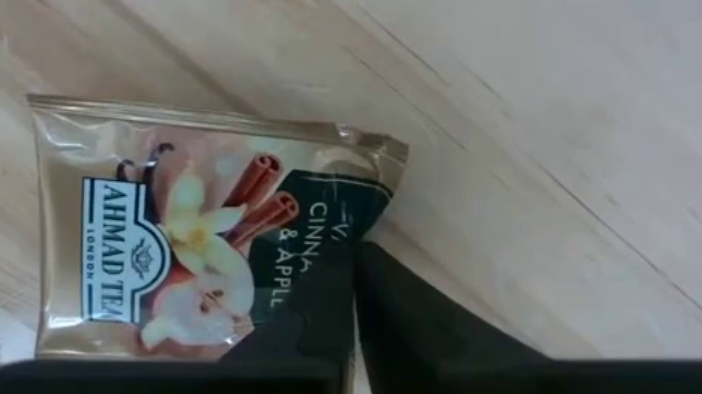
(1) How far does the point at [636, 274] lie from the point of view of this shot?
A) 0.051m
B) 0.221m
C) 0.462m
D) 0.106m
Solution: D)
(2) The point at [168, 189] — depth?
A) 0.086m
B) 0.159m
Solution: A)
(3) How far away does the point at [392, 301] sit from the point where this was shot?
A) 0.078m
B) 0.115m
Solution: A)
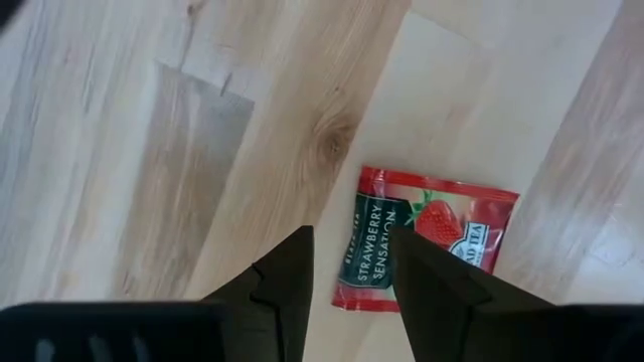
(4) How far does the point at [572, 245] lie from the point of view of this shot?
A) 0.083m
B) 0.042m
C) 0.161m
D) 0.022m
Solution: C)
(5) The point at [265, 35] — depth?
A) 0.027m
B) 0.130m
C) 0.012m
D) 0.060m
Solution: B)
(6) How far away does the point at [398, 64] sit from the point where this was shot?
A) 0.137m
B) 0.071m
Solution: A)
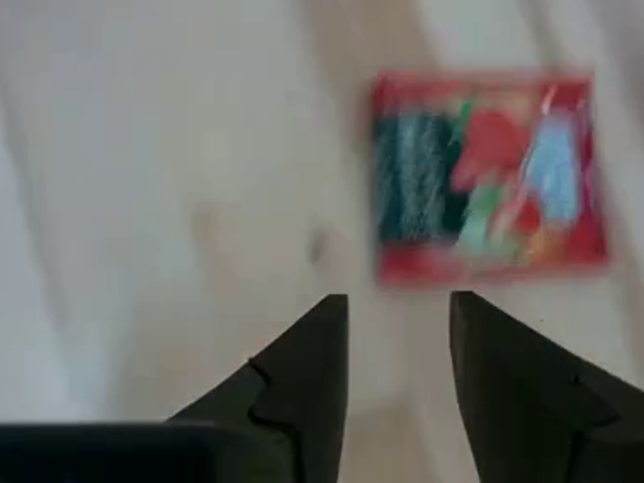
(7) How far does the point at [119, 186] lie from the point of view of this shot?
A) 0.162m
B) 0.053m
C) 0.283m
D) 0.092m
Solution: A)
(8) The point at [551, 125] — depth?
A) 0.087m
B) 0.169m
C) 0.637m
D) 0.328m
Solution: B)
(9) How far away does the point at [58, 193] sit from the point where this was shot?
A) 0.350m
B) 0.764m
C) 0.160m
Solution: C)
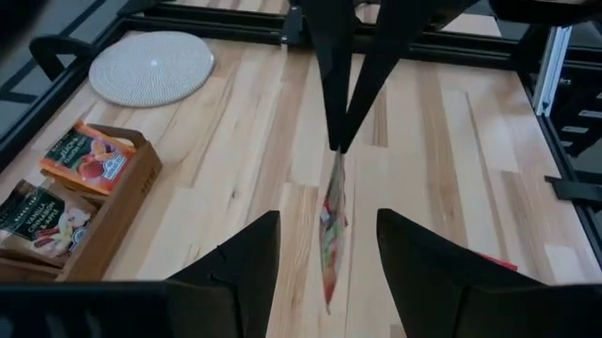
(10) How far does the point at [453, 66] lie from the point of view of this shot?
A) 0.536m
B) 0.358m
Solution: A)
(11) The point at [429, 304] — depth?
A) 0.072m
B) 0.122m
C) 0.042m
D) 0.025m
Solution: A)
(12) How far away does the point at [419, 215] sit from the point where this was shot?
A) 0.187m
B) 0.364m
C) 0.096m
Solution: B)
